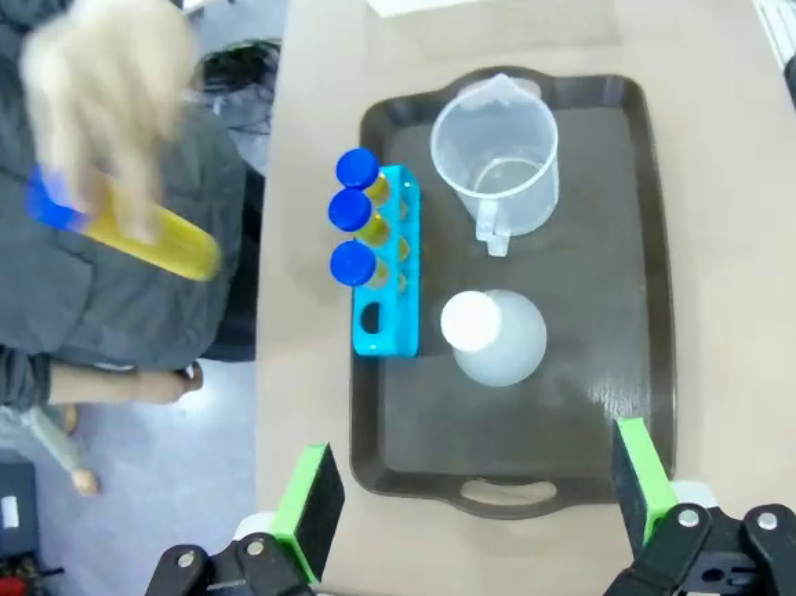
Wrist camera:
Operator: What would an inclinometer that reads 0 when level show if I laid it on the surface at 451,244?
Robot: 1 deg
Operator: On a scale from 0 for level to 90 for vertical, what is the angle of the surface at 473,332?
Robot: 3 deg
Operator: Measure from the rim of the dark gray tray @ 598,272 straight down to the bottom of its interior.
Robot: 2.5 centimetres
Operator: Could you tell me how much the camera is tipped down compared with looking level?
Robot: 68 deg
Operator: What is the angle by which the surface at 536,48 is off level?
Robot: 0 deg
